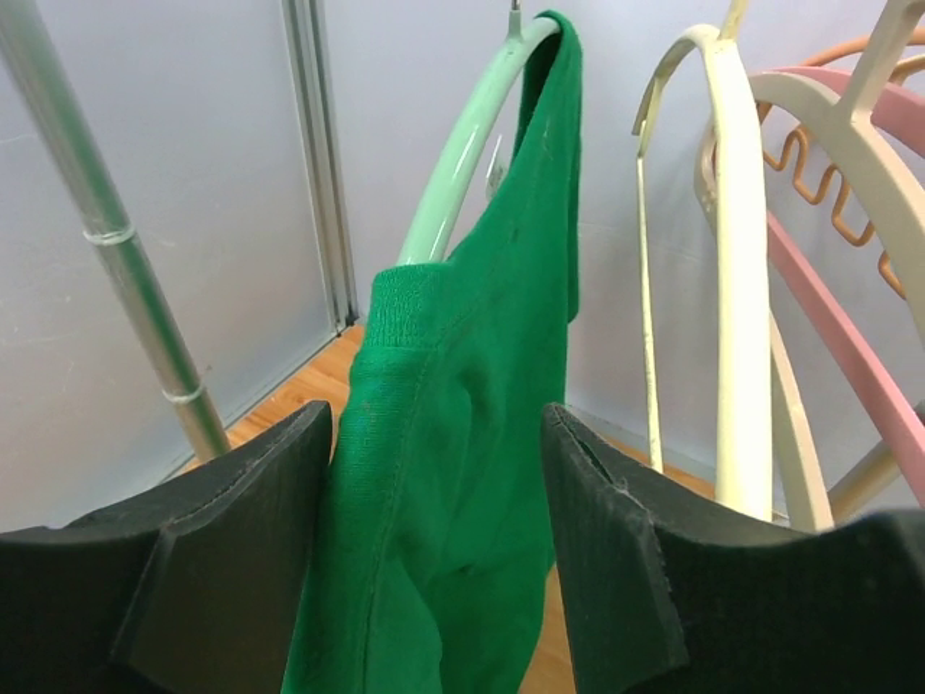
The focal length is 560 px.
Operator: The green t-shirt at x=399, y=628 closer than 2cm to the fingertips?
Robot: nope
